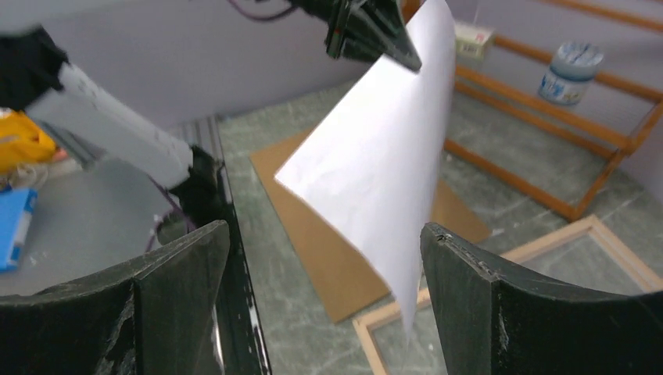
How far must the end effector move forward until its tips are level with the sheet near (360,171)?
80 millimeters
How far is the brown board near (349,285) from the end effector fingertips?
422 millimeters
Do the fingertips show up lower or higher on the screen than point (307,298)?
higher
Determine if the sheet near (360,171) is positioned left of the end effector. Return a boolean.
false
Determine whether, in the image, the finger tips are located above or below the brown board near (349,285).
above
